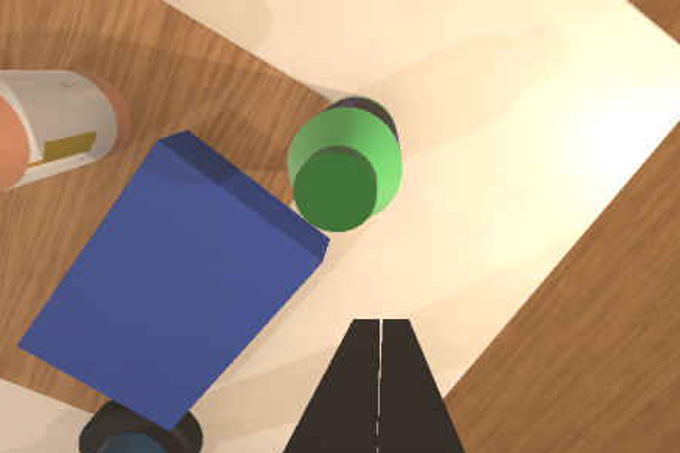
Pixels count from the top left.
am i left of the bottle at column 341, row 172 Nope
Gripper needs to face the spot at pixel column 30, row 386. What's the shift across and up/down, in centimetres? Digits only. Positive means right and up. [-28.5, -16.2]
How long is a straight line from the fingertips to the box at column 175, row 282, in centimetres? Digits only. 19.5
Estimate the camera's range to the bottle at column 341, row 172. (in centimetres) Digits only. 14.8
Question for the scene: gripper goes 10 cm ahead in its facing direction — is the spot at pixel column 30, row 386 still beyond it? Yep
